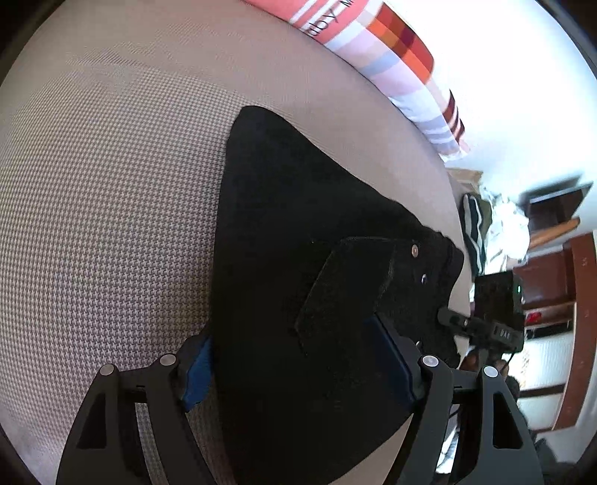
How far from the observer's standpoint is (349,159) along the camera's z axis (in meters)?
0.23

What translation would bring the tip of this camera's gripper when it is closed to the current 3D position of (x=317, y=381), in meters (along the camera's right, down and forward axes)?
(0.010, 0.038, -0.016)

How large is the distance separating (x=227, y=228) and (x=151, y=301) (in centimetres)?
5.7

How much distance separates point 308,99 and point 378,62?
0.22m

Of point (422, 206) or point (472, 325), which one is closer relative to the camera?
point (472, 325)

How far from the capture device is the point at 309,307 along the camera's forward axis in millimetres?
121

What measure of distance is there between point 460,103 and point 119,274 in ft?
2.41

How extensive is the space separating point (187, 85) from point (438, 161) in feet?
2.16

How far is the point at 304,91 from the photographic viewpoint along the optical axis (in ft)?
0.68

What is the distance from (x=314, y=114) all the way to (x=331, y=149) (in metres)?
0.04

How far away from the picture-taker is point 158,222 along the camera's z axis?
106 mm

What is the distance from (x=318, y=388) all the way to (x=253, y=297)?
0.07 meters

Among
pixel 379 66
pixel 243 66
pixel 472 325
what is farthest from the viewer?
pixel 379 66

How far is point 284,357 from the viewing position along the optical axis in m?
0.11

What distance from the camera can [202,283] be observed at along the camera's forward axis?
11.7 cm

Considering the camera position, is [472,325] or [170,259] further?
[472,325]

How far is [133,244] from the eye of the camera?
96 millimetres

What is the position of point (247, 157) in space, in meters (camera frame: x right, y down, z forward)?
(-0.033, -0.060, 0.135)

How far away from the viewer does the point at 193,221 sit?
119 millimetres

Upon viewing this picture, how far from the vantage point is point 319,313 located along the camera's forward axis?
12.2 cm

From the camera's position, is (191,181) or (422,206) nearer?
(191,181)

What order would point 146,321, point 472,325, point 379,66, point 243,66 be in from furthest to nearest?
1. point 379,66
2. point 472,325
3. point 243,66
4. point 146,321

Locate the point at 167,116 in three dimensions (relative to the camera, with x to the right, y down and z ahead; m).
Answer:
(-0.087, -0.090, 0.114)

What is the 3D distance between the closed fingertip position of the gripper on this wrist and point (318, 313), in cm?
1.4

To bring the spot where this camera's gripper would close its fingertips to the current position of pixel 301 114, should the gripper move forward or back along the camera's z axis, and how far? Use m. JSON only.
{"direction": "forward", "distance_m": 0.065}

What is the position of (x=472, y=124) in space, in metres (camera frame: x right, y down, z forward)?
(0.534, -0.395, 0.476)

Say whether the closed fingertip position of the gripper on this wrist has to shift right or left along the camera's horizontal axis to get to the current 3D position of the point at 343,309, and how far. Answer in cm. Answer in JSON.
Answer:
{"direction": "right", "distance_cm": 2.5}
